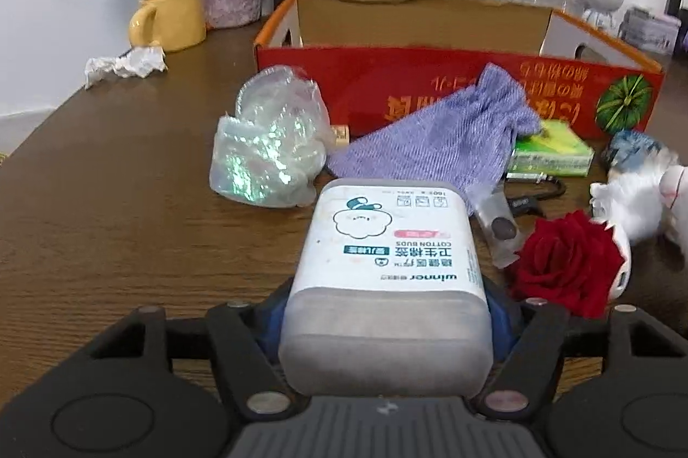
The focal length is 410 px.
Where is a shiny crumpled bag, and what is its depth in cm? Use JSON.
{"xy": [265, 151], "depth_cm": 19.6}
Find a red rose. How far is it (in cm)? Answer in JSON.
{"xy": [565, 261], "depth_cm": 15.5}
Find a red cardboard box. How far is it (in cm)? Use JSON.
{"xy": [445, 75], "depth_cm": 26.9}
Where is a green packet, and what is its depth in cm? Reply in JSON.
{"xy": [554, 148], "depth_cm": 26.2}
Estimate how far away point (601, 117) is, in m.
0.304
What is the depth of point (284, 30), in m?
0.345
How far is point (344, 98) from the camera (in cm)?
27.2
